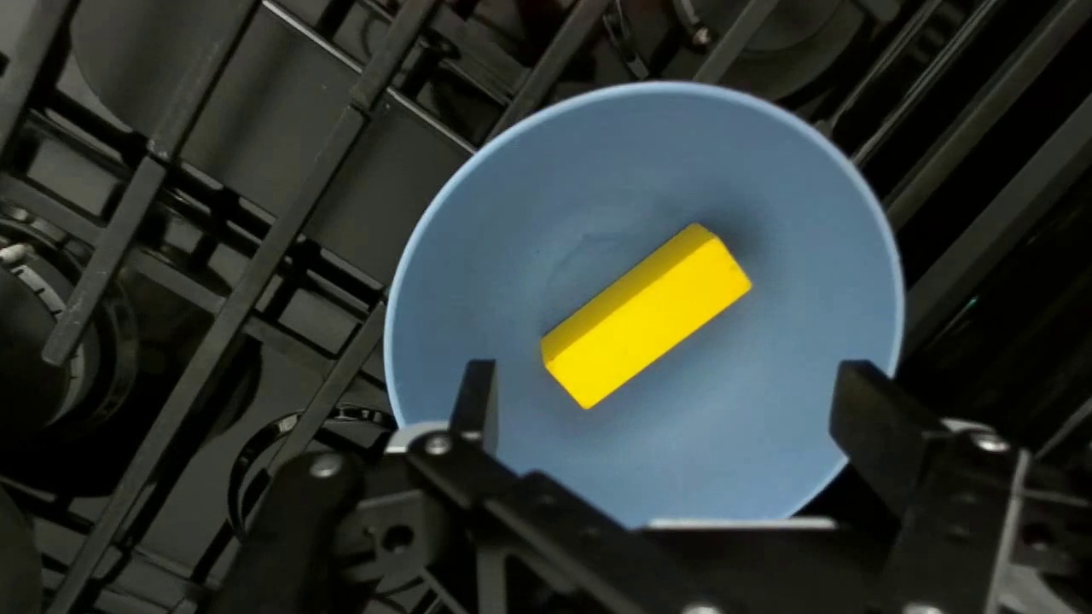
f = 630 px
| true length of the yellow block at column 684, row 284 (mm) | 80 |
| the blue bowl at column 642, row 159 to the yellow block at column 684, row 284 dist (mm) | 50 |
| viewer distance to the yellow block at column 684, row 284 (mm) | 235 |
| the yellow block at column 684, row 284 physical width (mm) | 34 |
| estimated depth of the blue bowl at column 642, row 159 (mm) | 219 |
